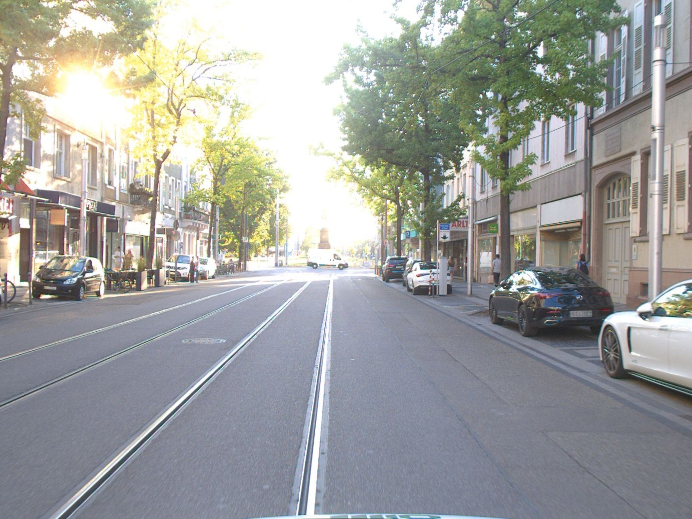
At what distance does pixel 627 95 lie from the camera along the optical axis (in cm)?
2227

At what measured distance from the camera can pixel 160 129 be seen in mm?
40876

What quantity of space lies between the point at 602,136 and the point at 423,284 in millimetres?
10970

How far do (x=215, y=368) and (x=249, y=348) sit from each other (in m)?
2.08

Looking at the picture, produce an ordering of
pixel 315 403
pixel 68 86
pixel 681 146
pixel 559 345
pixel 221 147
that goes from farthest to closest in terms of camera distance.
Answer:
pixel 221 147 > pixel 68 86 > pixel 681 146 > pixel 559 345 > pixel 315 403

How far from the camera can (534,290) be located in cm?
1478

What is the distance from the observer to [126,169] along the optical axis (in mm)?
46519

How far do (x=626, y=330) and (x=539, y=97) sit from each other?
1390 centimetres

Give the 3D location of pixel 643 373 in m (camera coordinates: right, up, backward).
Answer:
(3.90, -1.42, -9.16)

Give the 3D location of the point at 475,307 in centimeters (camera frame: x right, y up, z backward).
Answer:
(436, -153, -2350)

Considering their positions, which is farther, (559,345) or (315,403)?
(559,345)

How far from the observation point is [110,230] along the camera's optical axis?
4069cm

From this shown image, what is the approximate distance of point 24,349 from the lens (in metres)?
11.1

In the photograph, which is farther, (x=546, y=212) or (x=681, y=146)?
(x=546, y=212)

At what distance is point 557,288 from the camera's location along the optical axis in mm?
14397

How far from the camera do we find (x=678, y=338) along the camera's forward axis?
8.10 m

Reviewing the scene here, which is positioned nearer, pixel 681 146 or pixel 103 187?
pixel 681 146

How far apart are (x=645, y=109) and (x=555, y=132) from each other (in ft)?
27.3

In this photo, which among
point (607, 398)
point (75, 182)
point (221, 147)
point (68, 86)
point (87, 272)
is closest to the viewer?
point (607, 398)

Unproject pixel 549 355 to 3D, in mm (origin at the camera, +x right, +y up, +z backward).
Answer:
(3508, -1571, -12016)

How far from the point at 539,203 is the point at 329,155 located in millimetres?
25420

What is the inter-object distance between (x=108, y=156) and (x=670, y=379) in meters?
39.4

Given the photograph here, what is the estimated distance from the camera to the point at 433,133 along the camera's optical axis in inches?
1569
